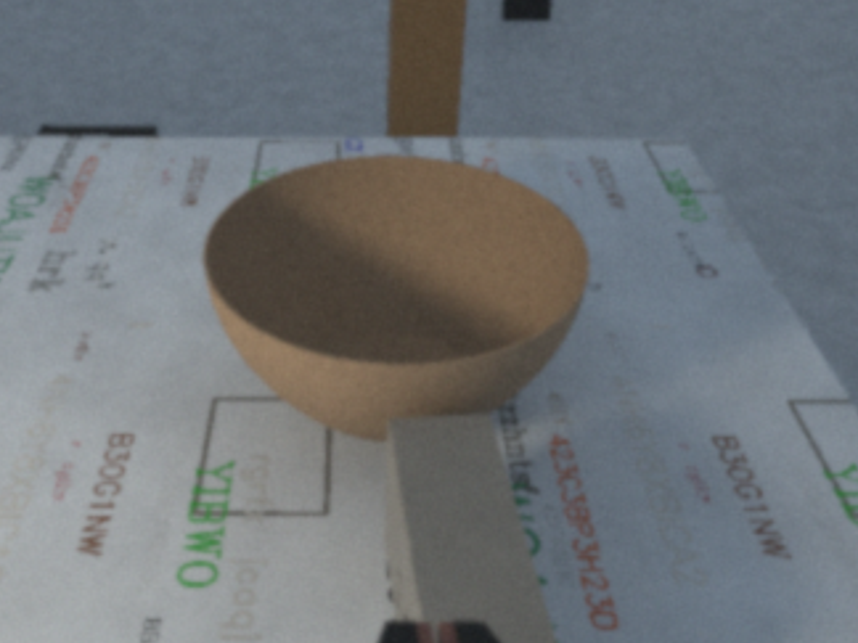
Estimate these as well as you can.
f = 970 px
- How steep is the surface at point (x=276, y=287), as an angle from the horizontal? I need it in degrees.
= 57
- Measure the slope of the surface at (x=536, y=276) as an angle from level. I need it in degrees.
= 65
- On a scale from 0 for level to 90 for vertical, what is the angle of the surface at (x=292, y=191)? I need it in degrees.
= 81
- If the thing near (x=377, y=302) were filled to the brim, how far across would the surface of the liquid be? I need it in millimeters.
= 158
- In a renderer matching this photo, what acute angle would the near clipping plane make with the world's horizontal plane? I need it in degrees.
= 53
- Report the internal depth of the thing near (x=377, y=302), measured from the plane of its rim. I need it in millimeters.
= 76
